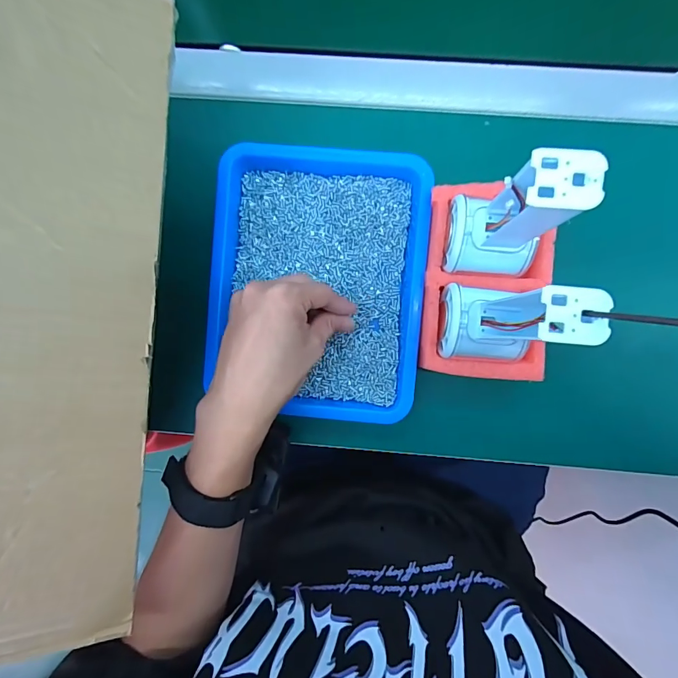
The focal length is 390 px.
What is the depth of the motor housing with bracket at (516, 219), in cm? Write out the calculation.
Edge pixels: (442, 262), (608, 161)
Real size: about 11.7 cm
Apparent size = sqrt((608 - 442)^2 + (262 - 161)^2) = 194 px
Depth = focal length * real size / apparent size = 390 * 11.7 / 194 = 23.5 cm
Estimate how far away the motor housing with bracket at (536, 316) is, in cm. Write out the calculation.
Edge pixels: (440, 324), (610, 327)
Real size: about 10.3 cm
Apparent size = sqrt((610 - 440)^2 + (327 - 324)^2) = 170 px
Depth = focal length * real size / apparent size = 390 * 10.3 / 170 = 23.6 cm
